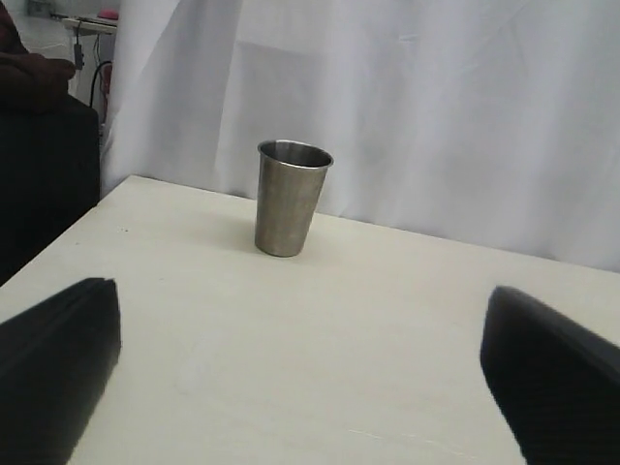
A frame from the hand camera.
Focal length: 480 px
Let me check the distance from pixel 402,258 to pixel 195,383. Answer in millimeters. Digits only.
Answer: 337
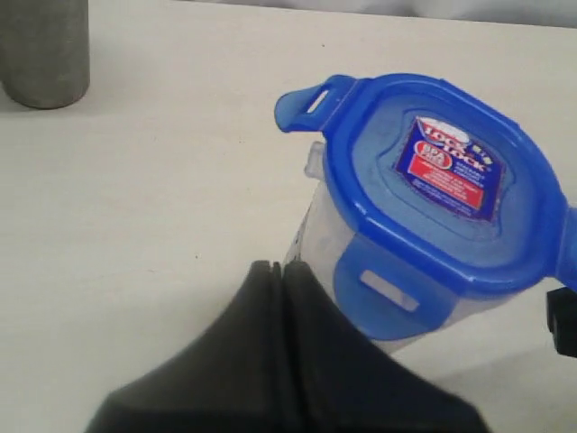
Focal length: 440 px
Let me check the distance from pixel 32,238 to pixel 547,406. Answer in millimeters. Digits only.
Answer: 360
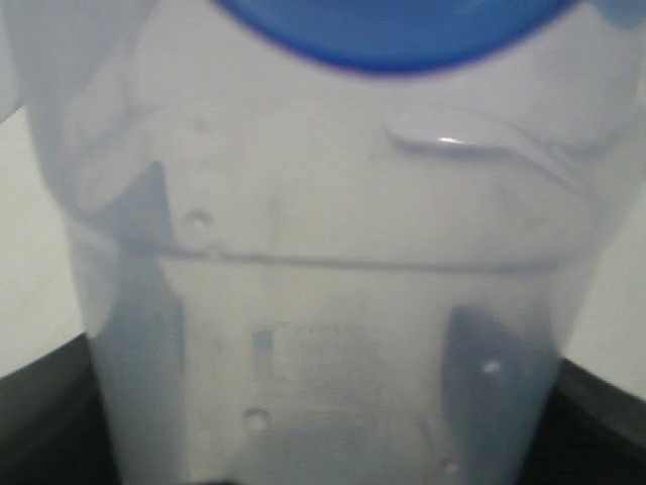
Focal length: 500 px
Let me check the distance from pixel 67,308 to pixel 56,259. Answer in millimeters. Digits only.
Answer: 37
